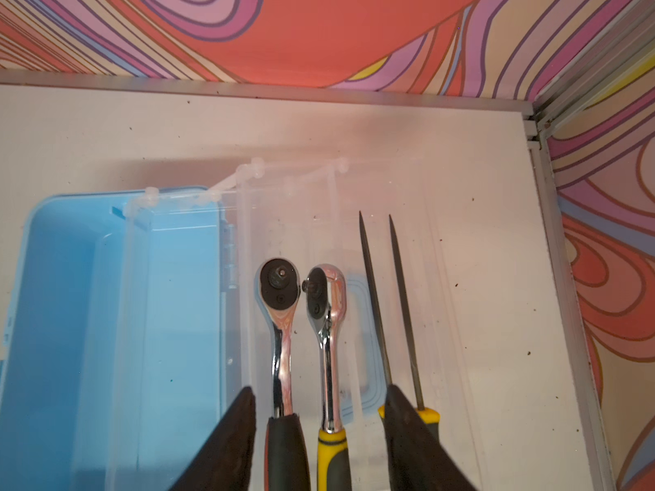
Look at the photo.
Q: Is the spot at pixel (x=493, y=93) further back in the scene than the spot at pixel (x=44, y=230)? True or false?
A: True.
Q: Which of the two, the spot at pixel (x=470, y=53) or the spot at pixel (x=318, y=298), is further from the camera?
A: The spot at pixel (x=470, y=53) is the more distant one.
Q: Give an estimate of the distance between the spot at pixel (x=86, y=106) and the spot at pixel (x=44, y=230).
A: Straight line: 18.7 centimeters.
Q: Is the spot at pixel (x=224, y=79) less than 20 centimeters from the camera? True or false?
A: False.
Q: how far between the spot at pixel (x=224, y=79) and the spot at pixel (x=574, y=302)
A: Roughly 52.4 centimeters in a straight line.
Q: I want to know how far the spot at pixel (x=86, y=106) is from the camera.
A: The depth is 31.9 centimeters.
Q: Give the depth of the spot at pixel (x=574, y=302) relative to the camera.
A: Estimated at 35.7 centimeters.
